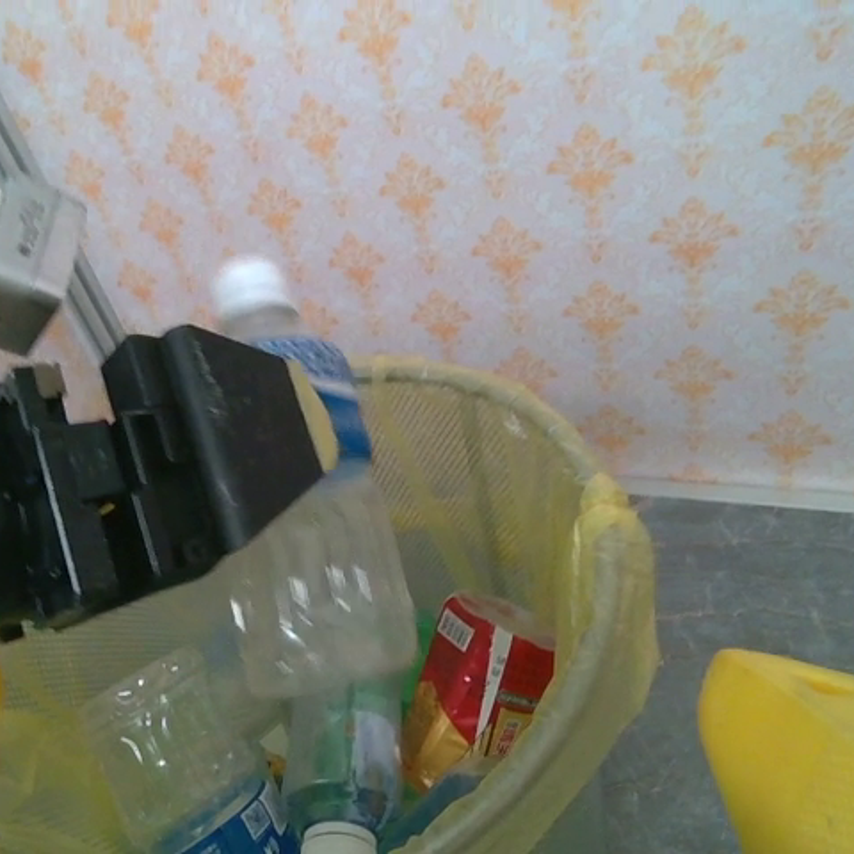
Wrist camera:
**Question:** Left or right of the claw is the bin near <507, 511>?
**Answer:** Right, that's it.

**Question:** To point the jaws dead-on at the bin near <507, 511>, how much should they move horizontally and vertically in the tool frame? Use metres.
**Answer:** Shift 0.077m to the right and 0.118m down.

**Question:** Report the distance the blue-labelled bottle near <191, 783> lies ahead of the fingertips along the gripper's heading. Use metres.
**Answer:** The blue-labelled bottle near <191, 783> is 0.136m ahead.

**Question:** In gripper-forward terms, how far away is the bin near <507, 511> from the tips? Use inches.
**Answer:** Around 8.7in to go.

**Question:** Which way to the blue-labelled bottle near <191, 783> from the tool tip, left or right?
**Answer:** From what I can see, left.

